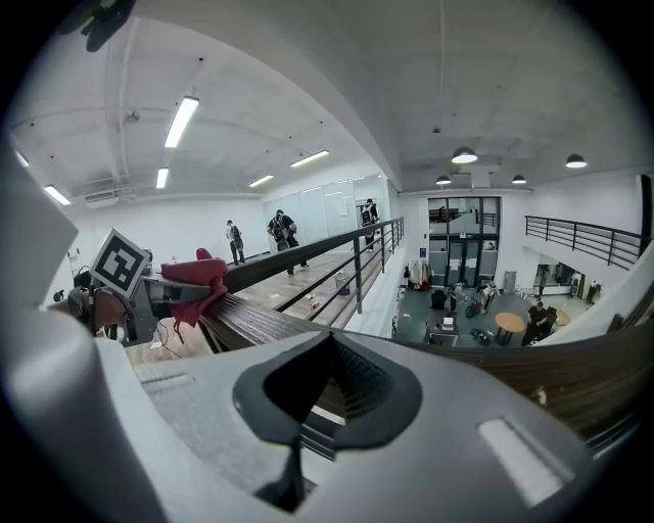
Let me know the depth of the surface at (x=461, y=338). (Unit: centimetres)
Approximately 353.0 centimetres.
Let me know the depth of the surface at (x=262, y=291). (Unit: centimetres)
Approximately 272.9 centimetres.
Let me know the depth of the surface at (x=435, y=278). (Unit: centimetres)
Approximately 681.1 centimetres.
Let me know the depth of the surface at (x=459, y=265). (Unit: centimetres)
Approximately 617.5 centimetres.
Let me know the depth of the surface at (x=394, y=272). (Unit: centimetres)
Approximately 260.9 centimetres.
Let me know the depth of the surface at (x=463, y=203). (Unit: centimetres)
Approximately 550.2 centimetres.
